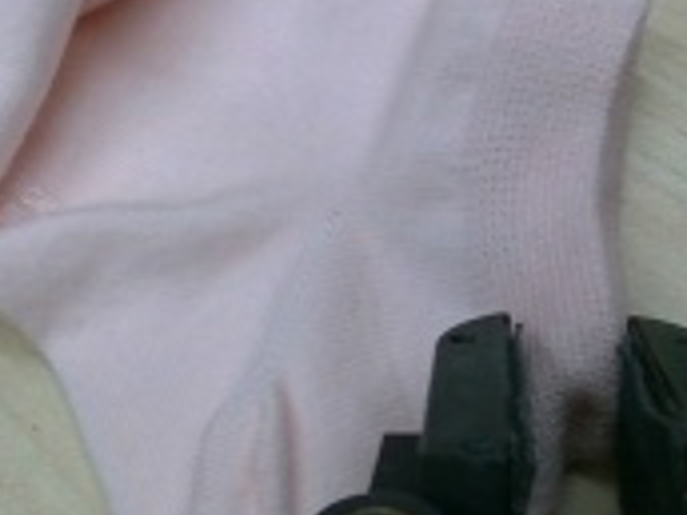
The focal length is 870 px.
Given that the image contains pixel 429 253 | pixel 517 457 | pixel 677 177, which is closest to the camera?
pixel 517 457

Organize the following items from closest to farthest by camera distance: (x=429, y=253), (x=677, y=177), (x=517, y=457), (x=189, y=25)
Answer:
(x=517, y=457) < (x=429, y=253) < (x=677, y=177) < (x=189, y=25)

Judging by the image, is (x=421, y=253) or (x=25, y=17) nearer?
(x=421, y=253)

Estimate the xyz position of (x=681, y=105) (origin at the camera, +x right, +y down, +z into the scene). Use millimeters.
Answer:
(50, -22, 123)

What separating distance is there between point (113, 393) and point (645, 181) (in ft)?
0.26

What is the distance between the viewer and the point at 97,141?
0.457 feet

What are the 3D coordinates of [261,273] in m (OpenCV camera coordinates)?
(-0.011, 0.002, 0.123)

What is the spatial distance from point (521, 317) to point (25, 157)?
83mm

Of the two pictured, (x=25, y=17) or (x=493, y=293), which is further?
(x=25, y=17)

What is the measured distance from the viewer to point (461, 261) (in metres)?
0.10

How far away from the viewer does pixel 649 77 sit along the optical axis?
0.13 meters

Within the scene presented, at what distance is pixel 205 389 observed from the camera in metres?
0.12

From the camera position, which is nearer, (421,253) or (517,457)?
(517,457)

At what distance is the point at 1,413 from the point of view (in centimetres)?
12.9

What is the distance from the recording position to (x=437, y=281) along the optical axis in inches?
3.80

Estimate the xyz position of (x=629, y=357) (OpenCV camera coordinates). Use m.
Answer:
(0.029, 0.010, 0.086)

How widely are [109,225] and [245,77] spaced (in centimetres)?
3.1

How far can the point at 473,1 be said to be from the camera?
121 mm

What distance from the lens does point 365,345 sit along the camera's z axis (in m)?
0.10

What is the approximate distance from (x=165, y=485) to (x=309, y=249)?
0.04m

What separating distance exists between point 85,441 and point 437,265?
0.06 m

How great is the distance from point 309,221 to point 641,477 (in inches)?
2.17

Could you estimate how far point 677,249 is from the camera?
0.380 ft
